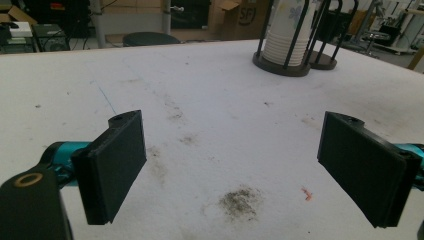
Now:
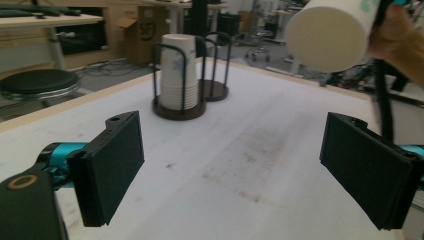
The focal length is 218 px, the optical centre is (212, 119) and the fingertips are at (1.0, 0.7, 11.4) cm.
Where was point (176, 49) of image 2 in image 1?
out of view
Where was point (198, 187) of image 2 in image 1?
[294, 126]
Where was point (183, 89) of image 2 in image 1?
[293, 42]
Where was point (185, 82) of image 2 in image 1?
[297, 35]
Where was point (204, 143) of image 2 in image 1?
[304, 97]
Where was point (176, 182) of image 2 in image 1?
[272, 116]
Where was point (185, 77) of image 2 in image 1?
[299, 29]
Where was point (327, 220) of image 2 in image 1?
out of view
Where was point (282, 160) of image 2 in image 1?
[403, 136]
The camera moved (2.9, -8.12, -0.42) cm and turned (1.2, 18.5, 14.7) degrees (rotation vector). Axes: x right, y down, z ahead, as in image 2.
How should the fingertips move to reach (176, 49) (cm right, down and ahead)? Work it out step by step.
Match in image 1: out of view, so can't triangulate
Depth ≈ 33.5 cm
Right of the camera = (x − centre x) × depth / focal length = (176 − 212) × 33.5 / 218 = -5.5 cm
Down from the camera = (y − centre y) × depth / focal length = (49 − 119) × 33.5 / 218 = -10.8 cm
From the fingertips = (right, down, depth) − fingertips = (-5.5, -10.8, 33.5) − (1.0, 0.7, 11.4) = (-6.5, -11.5, 22.1) cm
Between the fingers? no
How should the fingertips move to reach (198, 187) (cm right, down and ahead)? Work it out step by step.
Match in image 1: (294, 126)
Lens distortion: small
With the camera's turn undone = (294, 126) rotated by (-1.2, -18.5, -14.7) degrees = (220, 119)
Parallax in y = 119 − 187 = -68 px
Pixels from centre = 119 − 119 = 0 px
Depth = (focal length × move down − pixels from centre × move ahead) / parallax = (218 × (-8.12) − 0 × (-0.42)) / (-68) = (-1770.16 − 0) / (-68) = -1770.16 / (-68) = 26.0 cm
Right of the camera = (x − centre x) × depth / focal length = (198 − 212) × 26.0 / 218 = -1.7 cm
Down from the camera = (y − centre y) × depth / focal length = (187 − 119) × 26.0 / 218 = 8.1 cm
From the fingertips = (right, down, depth) − fingertips = (-1.7, 8.1, 26.0) − (1.0, 0.7, 11.4) = (-2.7, 7.4, 14.6) cm
Between the fingers? no
